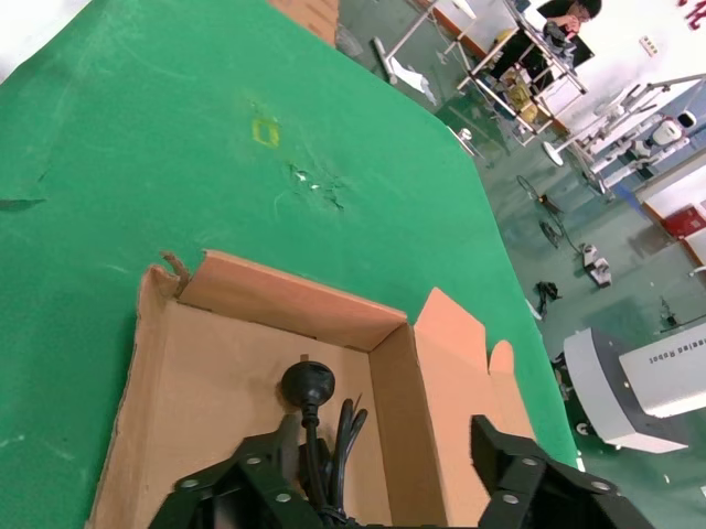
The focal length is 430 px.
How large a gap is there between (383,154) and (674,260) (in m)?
6.887

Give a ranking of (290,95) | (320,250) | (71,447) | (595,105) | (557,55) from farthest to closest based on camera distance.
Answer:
(595,105) > (557,55) > (290,95) > (320,250) > (71,447)

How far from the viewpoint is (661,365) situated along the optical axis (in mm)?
1957

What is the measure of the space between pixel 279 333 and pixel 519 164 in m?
4.108

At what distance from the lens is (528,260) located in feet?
9.521

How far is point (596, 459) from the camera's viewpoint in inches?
81.78

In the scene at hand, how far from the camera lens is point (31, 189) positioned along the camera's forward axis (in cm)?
25.3

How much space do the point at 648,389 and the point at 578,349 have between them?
0.338m

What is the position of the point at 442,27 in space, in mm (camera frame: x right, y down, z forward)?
(983, -2701, 4820)

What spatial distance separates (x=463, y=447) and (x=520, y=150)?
14.404 feet

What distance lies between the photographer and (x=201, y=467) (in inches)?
9.85

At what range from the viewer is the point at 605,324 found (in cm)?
312.7

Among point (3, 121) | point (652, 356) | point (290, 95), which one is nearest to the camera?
point (3, 121)

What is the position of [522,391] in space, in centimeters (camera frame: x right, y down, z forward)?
(19.8, 14.8, 50.9)

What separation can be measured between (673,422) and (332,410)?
250.4 cm

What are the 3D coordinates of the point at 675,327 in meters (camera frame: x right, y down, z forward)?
(3.136, 0.597, 4.184)

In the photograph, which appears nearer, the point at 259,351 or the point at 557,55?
the point at 259,351

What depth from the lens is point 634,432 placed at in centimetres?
181.9

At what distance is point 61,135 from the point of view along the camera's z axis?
28.2 cm

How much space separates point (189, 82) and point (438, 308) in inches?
12.99

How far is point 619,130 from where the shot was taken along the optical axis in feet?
16.749

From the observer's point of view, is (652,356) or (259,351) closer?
(259,351)

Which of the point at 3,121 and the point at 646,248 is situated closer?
the point at 3,121
